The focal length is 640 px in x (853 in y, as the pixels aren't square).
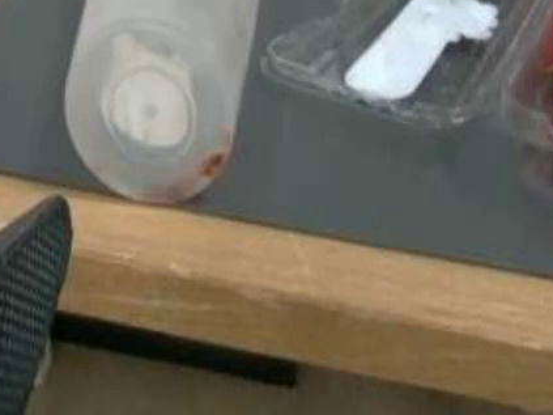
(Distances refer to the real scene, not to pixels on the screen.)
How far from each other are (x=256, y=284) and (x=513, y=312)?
0.283ft

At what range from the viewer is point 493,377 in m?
0.21

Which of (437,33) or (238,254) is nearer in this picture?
(238,254)

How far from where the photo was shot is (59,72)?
0.971 feet

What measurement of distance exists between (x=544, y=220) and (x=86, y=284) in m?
0.17

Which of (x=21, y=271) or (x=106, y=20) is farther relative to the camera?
(x=106, y=20)

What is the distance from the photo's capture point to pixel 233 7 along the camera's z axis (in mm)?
234

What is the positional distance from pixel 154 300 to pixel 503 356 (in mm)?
117

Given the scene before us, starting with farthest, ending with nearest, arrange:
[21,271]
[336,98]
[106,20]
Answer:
[336,98]
[106,20]
[21,271]

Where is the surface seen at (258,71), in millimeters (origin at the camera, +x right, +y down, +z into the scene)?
(-9, -50, 310)

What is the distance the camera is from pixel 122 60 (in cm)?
21.1

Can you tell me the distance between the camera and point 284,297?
21.5cm

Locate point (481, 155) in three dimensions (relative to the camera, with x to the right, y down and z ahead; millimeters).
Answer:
(88, -17, 275)

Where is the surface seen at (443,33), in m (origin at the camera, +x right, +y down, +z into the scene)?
(0.092, -0.072, 0.346)

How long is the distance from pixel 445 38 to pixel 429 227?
130mm

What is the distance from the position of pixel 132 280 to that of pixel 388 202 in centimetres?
9.9

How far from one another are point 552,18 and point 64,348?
111.2 cm

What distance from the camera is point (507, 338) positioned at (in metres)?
0.21

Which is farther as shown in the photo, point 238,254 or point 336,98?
point 336,98

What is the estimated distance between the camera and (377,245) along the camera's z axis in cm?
23.3

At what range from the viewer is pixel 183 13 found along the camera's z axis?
21.0 cm

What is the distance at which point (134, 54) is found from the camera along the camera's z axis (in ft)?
0.69

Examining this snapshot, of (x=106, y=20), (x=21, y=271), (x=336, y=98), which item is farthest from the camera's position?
(x=336, y=98)
